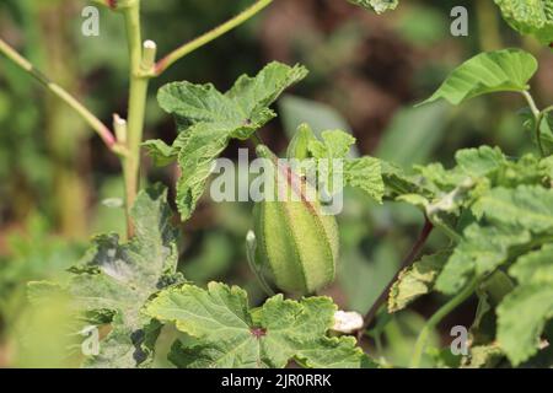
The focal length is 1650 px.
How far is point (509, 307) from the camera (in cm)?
77.6
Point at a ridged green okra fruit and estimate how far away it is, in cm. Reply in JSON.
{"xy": [294, 232], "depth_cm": 90.5}
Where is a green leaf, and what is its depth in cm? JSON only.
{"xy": [251, 329], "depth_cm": 87.6}
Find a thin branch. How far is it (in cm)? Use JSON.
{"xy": [396, 275], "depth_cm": 90.2}
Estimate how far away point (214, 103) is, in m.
0.941
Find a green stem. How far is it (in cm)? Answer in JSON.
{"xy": [438, 321], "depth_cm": 85.5}
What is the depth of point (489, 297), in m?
0.860
